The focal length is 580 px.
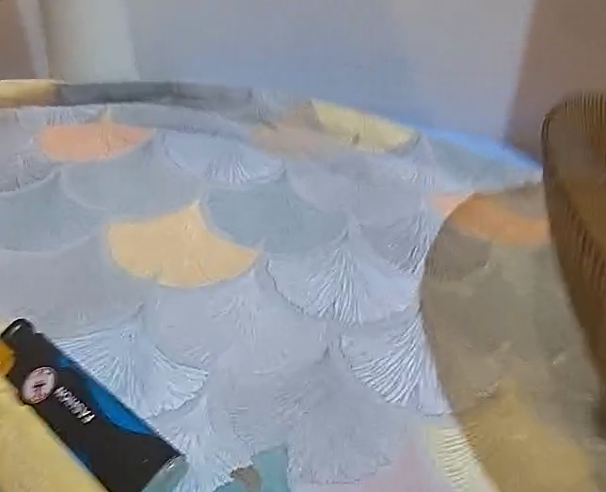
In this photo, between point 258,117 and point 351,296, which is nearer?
point 351,296

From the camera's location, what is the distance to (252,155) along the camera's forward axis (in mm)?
272

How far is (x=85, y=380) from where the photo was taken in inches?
5.97

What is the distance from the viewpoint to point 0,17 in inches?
14.26

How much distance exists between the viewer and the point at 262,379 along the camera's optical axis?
17.5cm

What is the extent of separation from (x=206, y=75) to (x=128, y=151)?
139mm

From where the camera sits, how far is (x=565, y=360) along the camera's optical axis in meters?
0.20

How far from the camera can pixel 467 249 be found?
0.24 m

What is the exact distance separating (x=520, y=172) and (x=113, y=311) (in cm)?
23.6

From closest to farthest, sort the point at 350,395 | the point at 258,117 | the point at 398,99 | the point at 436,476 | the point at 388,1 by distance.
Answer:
the point at 436,476, the point at 350,395, the point at 258,117, the point at 388,1, the point at 398,99

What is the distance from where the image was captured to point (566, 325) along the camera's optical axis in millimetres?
213

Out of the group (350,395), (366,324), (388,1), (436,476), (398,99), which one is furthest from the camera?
(398,99)

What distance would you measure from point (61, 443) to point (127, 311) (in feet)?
0.21

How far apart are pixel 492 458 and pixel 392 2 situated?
27.4 cm

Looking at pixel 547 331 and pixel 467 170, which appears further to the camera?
pixel 467 170

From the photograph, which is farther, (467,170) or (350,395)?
(467,170)

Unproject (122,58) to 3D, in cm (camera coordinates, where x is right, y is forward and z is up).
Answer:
(-9.0, 29.9, 10.8)

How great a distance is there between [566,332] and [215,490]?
5.91 inches

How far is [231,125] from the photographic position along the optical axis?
0.944ft

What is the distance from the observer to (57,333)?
18.0cm

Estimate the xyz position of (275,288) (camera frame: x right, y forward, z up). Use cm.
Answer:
(-1.0, 20.9, -1.5)

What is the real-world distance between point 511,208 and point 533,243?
1.12 inches

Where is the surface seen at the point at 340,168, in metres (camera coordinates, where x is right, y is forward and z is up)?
(0.018, 0.276, 0.037)
